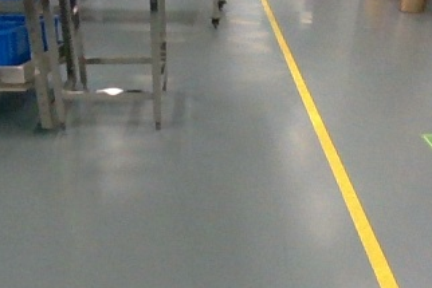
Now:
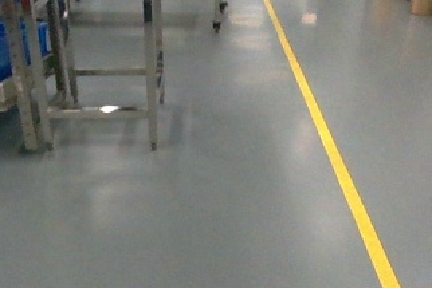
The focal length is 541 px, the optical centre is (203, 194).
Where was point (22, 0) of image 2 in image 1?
out of view
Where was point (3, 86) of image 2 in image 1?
[23, 68]
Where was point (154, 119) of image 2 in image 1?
[159, 103]
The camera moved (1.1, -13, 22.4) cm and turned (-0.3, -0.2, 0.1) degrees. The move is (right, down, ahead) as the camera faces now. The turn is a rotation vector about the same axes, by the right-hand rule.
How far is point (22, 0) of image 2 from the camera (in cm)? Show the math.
Match in image 1: out of view, so can't triangulate
Estimated depth: about 213.5 cm
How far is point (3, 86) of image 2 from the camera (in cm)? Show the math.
Match in image 1: (23, 68)
Lens distortion: small
With the camera's turn undone = (23, 68) rotated by (0.3, 0.2, -0.1) degrees = (25, 65)
Parallax in x = 25 - 3 = 22 px
Pixels from centre = 25 - 203 = -178 px
Depth = (focal length * move right - pixels from centre * move ahead) / parallax = (541 * 1.1 - (-178) * 22.4) / 22 = (595.1 - (-3987.2)) / 22 = 4582.3 / 22 = 208.3 cm
